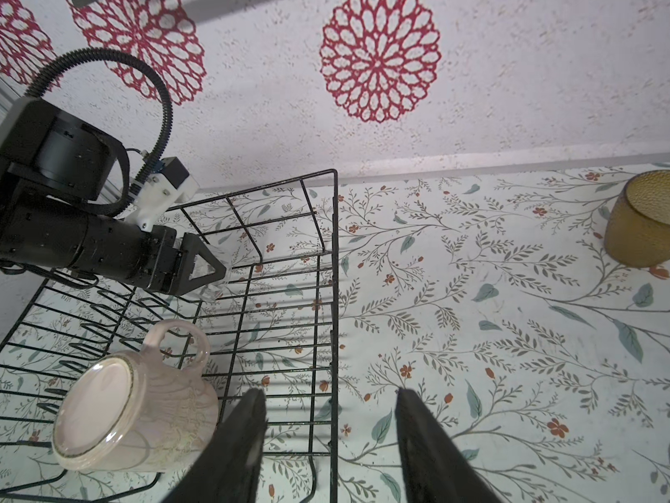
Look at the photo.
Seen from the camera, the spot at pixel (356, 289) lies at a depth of 0.39 m.
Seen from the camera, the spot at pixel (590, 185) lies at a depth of 0.39 m.
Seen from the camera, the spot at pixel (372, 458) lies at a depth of 0.28 m.
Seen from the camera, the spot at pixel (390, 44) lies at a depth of 0.38 m.
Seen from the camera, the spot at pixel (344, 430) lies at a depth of 0.30 m.
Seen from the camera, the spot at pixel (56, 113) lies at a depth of 0.21 m.
